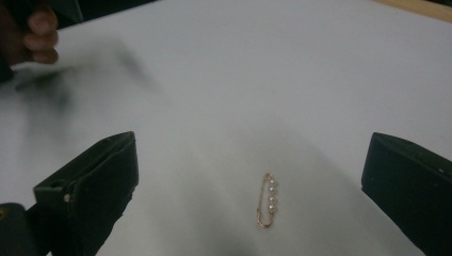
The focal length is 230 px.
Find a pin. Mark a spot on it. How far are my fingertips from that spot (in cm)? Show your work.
Where the fingertips would meet: pixel (243, 141), depth ≈ 11.2 cm
Pin: pixel (267, 207), depth ≈ 15.3 cm
Forward = object depth − fingertip depth = 15.3 − 11.2 = 4.1 cm
Right of the fingertips ≈ 1.9 cm
Down from the fingertips ≈ 4.6 cm
Total distance = √(forward² + right² + down²) = √(4.1² + 1.9² + 4.6²) = 6.4 cm
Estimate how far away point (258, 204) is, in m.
0.155
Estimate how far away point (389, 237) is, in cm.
13.5
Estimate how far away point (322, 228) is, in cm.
14.1
